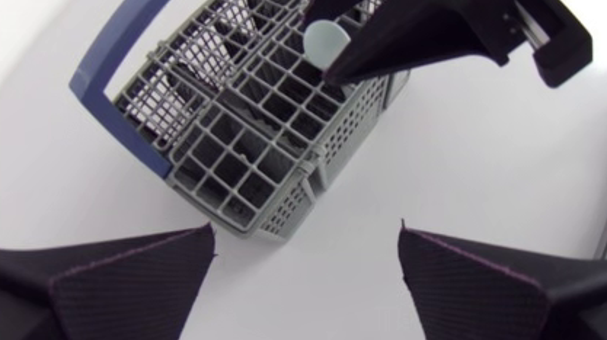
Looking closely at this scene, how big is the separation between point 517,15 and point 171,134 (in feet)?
0.643

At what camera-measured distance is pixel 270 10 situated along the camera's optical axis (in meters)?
0.222

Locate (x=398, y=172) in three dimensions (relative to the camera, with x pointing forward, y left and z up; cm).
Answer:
(29.4, -8.7, -0.3)

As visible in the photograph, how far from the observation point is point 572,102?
28.8cm

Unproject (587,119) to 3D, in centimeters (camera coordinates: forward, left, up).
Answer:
(28.0, -33.4, 5.3)

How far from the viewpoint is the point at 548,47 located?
7.4 cm

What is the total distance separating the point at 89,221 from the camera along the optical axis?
319 millimetres

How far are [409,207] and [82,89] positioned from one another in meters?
0.263

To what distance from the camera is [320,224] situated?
29.0cm

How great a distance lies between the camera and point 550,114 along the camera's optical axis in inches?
11.36

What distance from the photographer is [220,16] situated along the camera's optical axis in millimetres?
222

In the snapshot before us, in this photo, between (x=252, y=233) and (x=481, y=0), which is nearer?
(x=481, y=0)

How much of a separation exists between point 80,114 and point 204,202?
1.042 feet

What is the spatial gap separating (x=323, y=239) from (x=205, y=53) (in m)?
0.183

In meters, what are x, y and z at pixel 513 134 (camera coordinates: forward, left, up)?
(0.289, -0.215, 0.034)

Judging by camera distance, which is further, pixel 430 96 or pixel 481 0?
pixel 430 96

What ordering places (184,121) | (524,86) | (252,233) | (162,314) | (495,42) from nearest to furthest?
(162,314) < (495,42) < (252,233) < (184,121) < (524,86)

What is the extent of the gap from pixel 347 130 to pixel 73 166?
0.341 metres

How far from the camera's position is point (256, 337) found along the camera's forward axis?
0.876 feet

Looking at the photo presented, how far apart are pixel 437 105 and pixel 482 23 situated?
0.749 ft

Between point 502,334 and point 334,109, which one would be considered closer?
point 502,334

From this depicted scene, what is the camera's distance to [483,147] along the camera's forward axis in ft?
0.950

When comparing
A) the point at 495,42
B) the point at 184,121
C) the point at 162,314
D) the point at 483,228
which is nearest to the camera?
the point at 162,314
